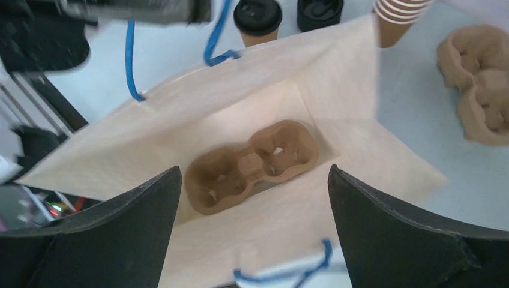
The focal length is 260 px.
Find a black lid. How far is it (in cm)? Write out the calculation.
Pixel: (257, 13)
Endpoints: (234, 18), (281, 18)
Size in pixels = 281 - 234 = 47 px
Physical size: about 8.4 cm
Depth = focal length * physical size / size in pixels = 260 * 8.4 / 47 = 46.5 cm
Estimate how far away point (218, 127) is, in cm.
50.5
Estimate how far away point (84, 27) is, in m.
0.217
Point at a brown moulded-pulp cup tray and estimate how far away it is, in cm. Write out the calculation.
Pixel: (278, 155)
Endpoints: (187, 193), (313, 139)
Size in pixels = sqrt((313 - 187)^2 + (193 - 139)^2) = 137 px
Physical size: about 22.9 cm
Depth = focal length * physical size / size in pixels = 260 * 22.9 / 137 = 43.5 cm
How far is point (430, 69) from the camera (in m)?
0.509
